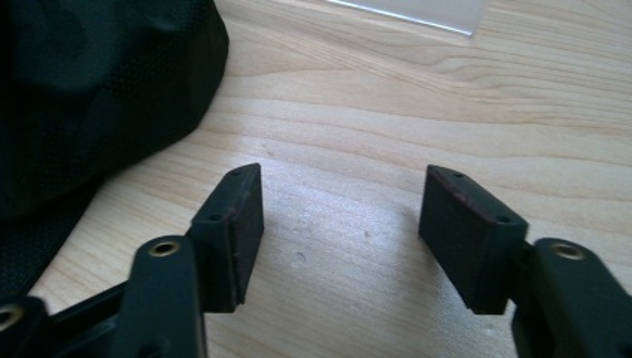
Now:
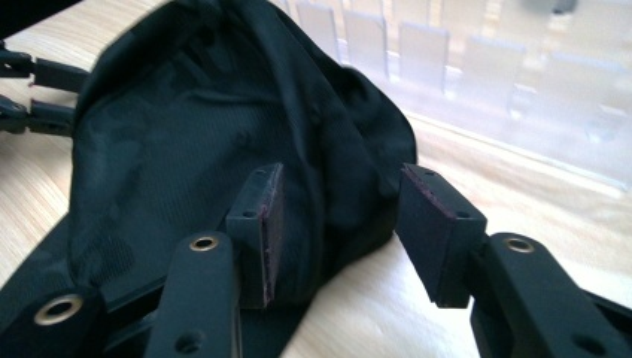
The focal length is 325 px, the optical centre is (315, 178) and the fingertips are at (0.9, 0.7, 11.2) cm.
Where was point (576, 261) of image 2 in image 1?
[425, 117]
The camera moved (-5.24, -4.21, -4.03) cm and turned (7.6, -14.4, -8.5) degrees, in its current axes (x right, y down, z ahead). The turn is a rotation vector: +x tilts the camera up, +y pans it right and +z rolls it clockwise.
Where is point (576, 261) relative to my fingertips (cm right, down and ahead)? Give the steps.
Match in image 1: (425, 117)
Lens distortion: small
Corrected for the turn = (425, 117) rotated by (-7.6, 14.4, 8.5) degrees = (530, 181)
Disparity in y = 181 − 261 = -80 px
Pixels from centre = 181 − 178 = 3 px
Depth = (focal length × move down − pixels from centre × move ahead) / disparity = (325 × (-4.21) − 3 × (-4.03)) / (-80) = (-1368.25 − (-12.09)) / (-80) = -1356.16 / (-80) = 17.0 cm
Right of the camera ≈ 13.8 cm
Down from the camera ≈ 4.4 cm
From the fingertips = (right, down, depth) − fingertips = (13.8, 4.4, 17.0) − (0.9, 0.7, 11.2) = (12.9, 3.7, 5.8) cm
Between the fingers? no
